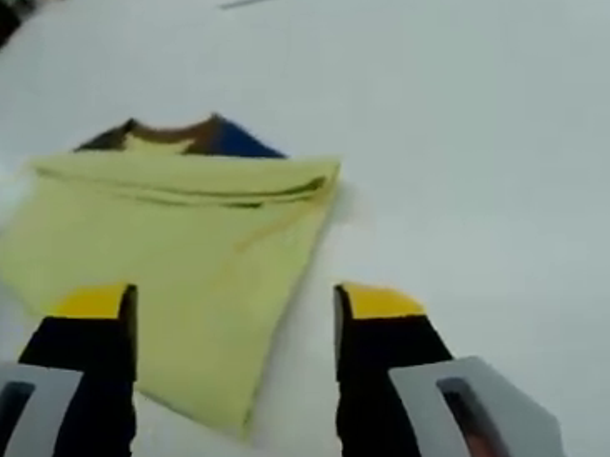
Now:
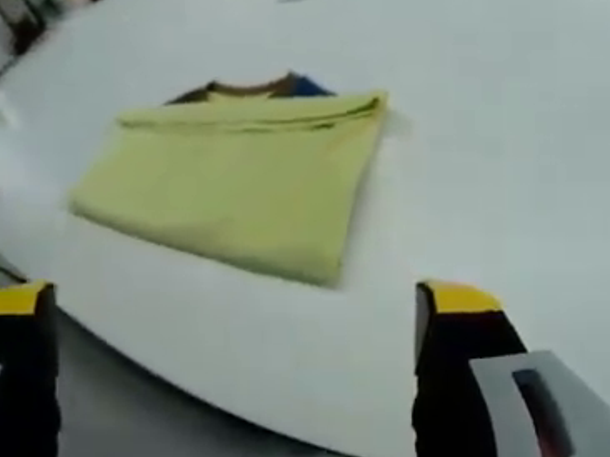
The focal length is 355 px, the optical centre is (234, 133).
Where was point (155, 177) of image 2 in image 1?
[60, 250]
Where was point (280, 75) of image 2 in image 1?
[204, 118]
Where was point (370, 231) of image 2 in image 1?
[296, 375]
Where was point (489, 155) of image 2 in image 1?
[482, 267]
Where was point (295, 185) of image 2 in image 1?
[200, 301]
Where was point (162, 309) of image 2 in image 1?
hidden
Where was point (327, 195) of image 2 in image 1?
[237, 327]
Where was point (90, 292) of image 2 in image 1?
hidden
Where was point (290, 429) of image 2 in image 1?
out of view
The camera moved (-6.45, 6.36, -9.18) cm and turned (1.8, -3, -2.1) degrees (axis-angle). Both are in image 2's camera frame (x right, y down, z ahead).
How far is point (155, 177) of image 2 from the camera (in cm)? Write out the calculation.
In image 1: (60, 250)
Lens distortion: too large to triangulate
Estimated depth ≈ 38.9 cm
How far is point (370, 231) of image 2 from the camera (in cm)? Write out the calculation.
In image 1: (296, 375)
Lens distortion: too large to triangulate
Estimated depth ≈ 24.1 cm
